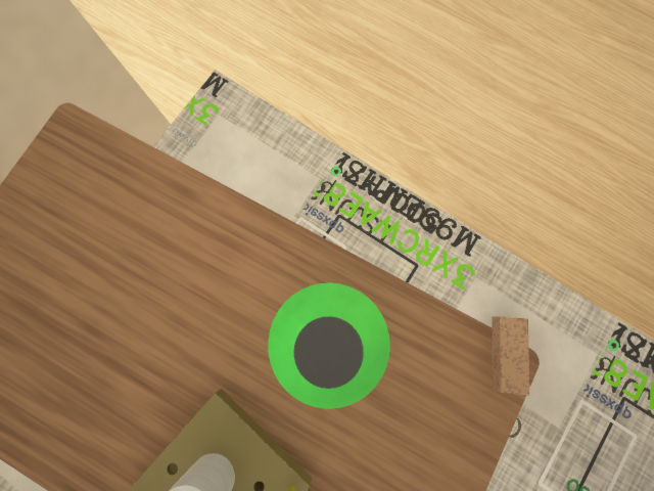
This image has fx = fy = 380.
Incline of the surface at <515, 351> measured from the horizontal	0 deg
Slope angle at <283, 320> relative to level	58 deg
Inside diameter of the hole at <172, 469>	0.9 cm
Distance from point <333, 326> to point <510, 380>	21.8 cm
